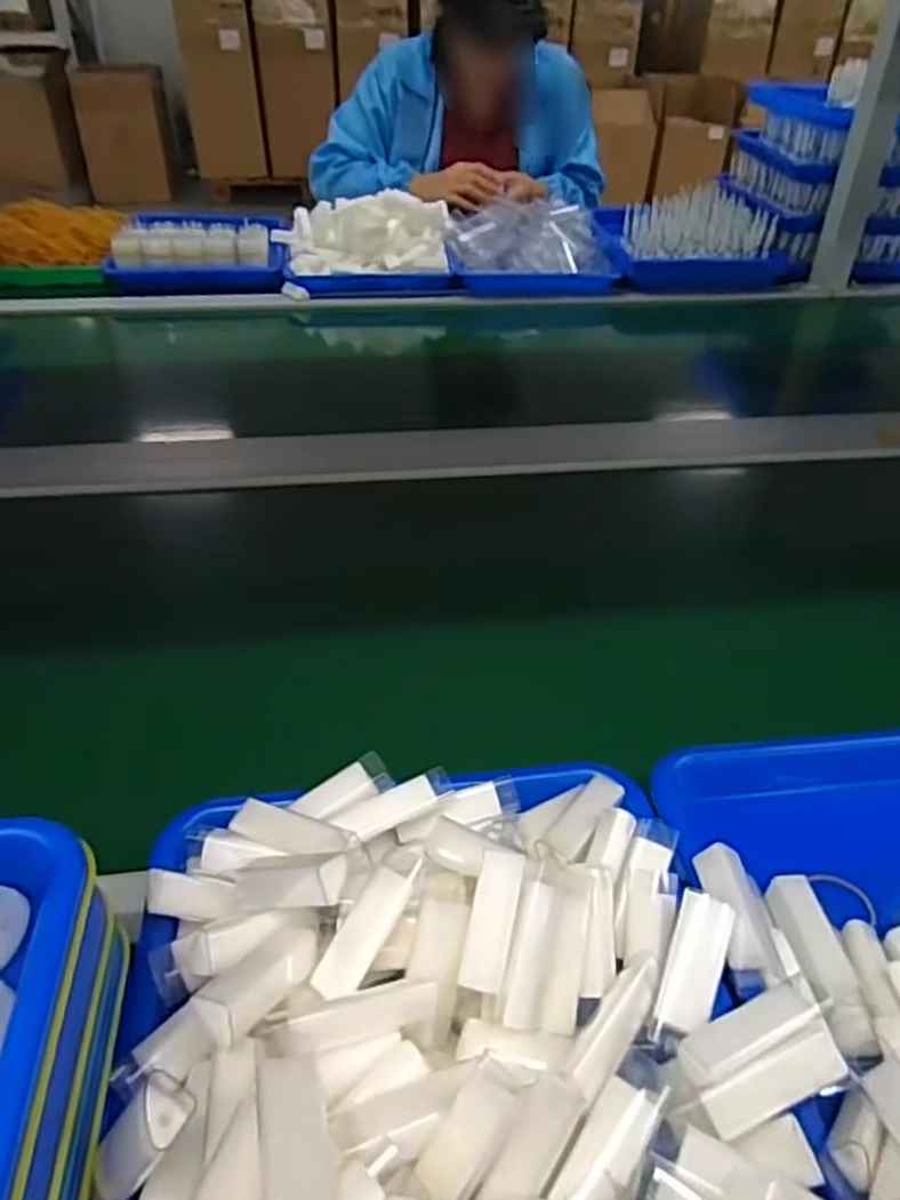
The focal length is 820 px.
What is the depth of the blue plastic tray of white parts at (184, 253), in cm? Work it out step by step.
Opposite edges: (109, 254), (285, 253)
Actual size ≈ 25.2 cm
Size in the image = √((285 - 109)² + (254 - 253)²) = 176 px
Depth = focal length · actual size / size in the image = 820 · 25.2 / 176 = 117.4 cm
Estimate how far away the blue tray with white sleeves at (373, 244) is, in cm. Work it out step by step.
Opposite edges: (271, 238), (449, 232)
Actual size ≈ 25.7 cm
Size in the image = √((449 - 271)² + (238 - 232)²) = 178 px
Depth = focal length · actual size / size in the image = 820 · 25.7 / 178 = 118.4 cm
